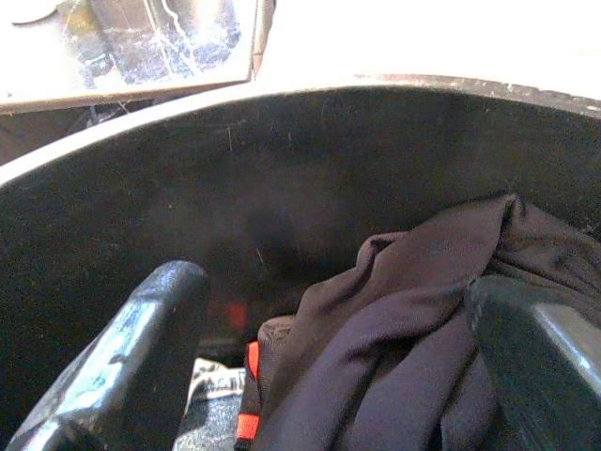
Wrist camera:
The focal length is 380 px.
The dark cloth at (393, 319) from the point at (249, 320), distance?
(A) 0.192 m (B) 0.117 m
(B)

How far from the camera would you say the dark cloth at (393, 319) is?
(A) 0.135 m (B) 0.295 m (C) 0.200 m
(A)

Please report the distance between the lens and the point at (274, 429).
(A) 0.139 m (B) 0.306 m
(A)

